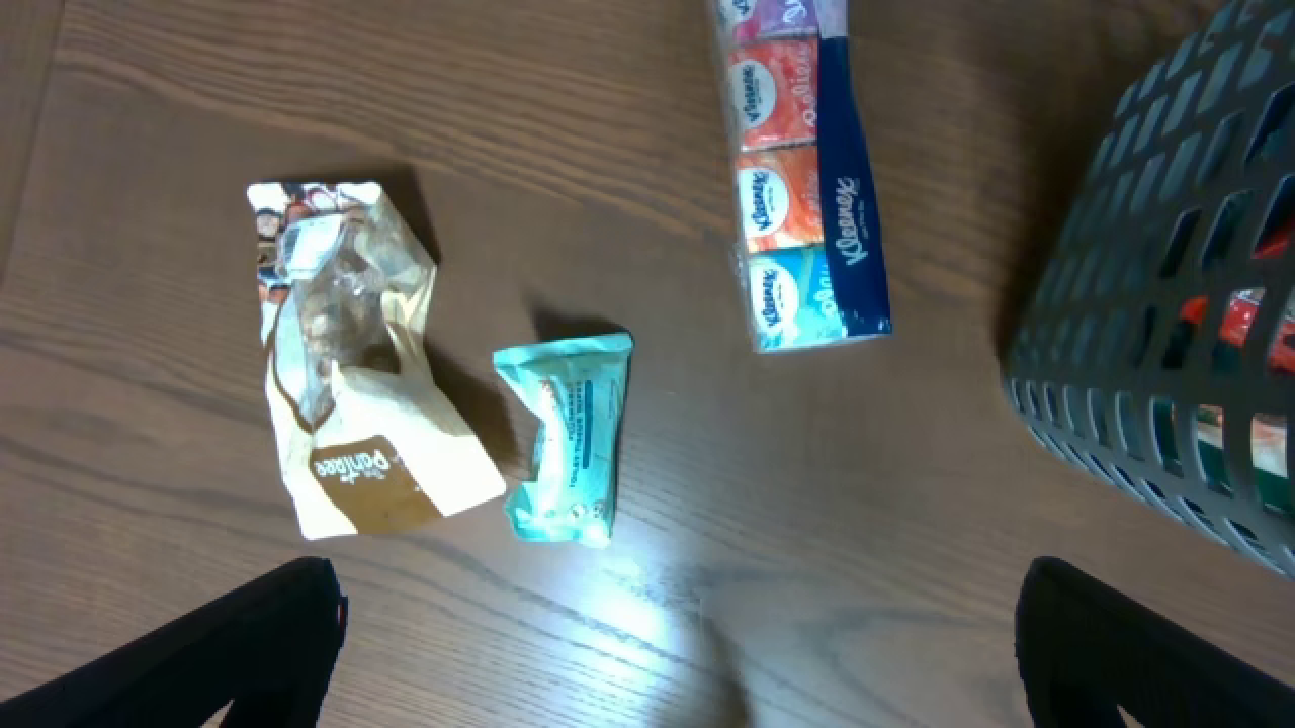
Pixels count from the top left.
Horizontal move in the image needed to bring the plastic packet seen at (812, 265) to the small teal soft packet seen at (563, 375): left.
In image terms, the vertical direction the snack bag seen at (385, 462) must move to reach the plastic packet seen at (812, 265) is up.
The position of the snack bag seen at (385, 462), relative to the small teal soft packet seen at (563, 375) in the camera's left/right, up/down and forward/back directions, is 105 mm to the left, 50 mm down and 11 mm forward.
